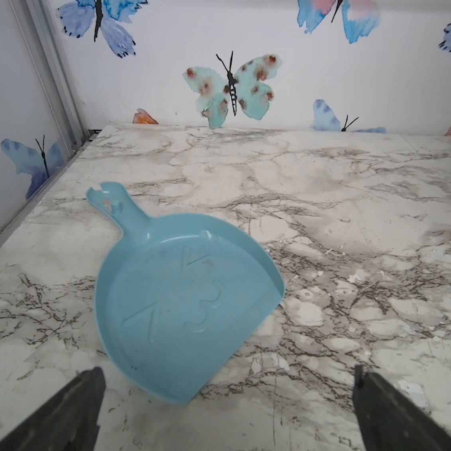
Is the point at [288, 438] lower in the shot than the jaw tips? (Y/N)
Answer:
Y.
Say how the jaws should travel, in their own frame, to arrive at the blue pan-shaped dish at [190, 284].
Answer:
Move the gripper 3.2 centimeters left, 5.4 centimeters down and 12.3 centimeters forward.
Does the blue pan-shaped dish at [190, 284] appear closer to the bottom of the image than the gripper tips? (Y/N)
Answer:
N.
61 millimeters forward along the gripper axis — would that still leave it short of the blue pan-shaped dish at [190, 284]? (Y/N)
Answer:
Y
